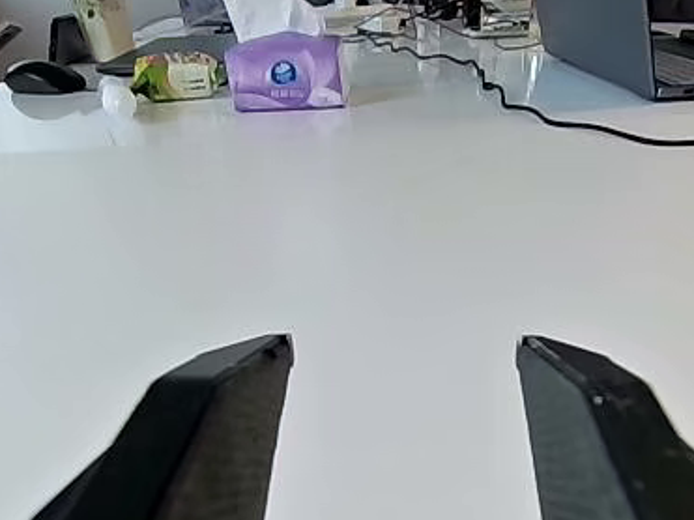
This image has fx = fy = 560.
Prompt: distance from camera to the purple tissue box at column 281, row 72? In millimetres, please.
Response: The camera is separated from the purple tissue box at column 281, row 72 by 586 mm.

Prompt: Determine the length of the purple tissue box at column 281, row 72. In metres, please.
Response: In real life, the purple tissue box at column 281, row 72 is about 0.115 m long.

